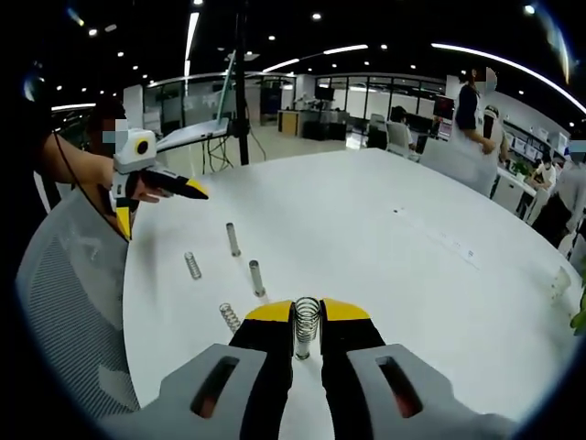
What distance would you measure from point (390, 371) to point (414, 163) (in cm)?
110.1

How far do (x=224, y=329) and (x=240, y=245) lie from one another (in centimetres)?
15.9

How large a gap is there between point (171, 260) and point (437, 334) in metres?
0.426

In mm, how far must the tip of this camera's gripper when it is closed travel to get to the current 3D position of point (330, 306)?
34

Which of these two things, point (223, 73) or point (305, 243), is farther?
point (223, 73)

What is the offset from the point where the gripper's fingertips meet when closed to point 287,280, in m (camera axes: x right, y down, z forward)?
(-0.022, 0.030, 0.140)

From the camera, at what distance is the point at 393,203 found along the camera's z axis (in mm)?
485

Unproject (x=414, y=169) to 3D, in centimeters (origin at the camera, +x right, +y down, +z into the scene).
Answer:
(55.3, -22.9, 81.0)

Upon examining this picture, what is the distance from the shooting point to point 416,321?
19.8 cm

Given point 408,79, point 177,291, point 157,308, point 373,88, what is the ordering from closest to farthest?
point 157,308 < point 177,291 < point 408,79 < point 373,88

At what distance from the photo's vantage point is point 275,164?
0.713m

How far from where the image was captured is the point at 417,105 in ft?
13.741

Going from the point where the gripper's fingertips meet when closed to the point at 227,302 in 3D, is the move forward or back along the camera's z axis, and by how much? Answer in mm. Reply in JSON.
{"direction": "forward", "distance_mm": 99}

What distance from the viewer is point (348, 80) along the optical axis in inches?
198.99

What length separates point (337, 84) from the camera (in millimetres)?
5287

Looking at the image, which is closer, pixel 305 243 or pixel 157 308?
pixel 157 308

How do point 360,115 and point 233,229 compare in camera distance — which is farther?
point 360,115

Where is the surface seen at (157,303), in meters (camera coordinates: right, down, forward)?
(-0.205, 0.126, 0.201)

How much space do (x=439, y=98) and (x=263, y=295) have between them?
391.3 cm

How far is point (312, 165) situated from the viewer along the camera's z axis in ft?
2.337

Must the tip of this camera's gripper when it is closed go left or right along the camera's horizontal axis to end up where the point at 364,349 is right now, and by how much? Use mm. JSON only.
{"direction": "right", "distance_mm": 20}

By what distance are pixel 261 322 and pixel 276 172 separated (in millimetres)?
589

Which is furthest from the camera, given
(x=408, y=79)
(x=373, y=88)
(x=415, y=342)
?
(x=373, y=88)

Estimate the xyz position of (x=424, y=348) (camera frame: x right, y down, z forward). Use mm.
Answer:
(154, 165, 161)

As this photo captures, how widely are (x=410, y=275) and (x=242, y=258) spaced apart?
276 mm

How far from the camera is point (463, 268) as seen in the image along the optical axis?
0.271m

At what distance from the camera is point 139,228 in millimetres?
341
